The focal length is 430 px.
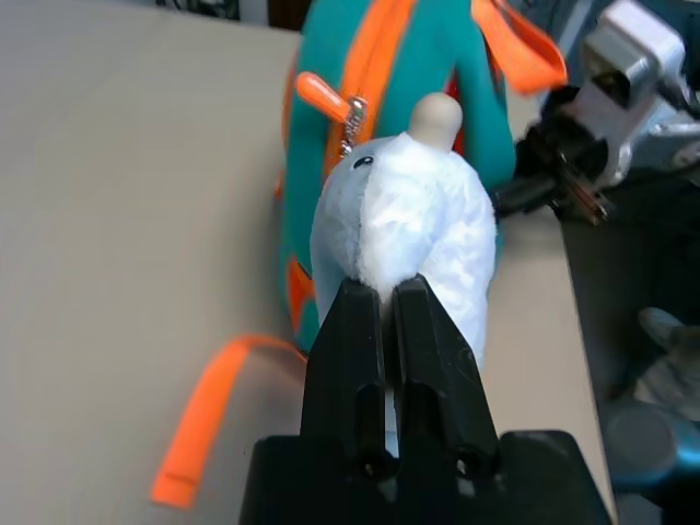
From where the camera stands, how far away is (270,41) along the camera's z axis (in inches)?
27.17

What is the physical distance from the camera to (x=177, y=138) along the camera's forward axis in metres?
0.50

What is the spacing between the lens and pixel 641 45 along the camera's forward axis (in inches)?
9.55

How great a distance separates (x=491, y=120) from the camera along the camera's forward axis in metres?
0.24

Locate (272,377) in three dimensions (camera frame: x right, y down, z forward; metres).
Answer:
(-0.062, 0.084, 0.333)

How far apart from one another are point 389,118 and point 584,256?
1.60m

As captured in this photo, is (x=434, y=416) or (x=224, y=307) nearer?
(x=434, y=416)

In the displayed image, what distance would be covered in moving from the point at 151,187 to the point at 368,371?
432 millimetres

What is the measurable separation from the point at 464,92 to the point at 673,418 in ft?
1.51

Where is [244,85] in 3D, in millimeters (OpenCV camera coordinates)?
(-150, -252, 592)

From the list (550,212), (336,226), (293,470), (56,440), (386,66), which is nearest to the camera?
(293,470)

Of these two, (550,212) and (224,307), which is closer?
(224,307)

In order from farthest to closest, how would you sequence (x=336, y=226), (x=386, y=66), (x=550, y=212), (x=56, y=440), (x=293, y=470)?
(x=550, y=212) → (x=56, y=440) → (x=386, y=66) → (x=336, y=226) → (x=293, y=470)

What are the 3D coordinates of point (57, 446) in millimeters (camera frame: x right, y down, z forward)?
(-195, 118, 283)

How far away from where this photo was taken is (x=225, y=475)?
0.29m

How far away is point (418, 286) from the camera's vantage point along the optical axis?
0.351 feet

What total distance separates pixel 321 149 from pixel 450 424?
178 mm

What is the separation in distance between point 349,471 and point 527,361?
0.35 metres

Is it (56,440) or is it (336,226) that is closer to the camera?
(336,226)

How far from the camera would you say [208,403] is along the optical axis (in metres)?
0.31

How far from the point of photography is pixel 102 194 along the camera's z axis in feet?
1.41

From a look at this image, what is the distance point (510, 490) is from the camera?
58 millimetres

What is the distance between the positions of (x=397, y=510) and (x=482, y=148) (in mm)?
228
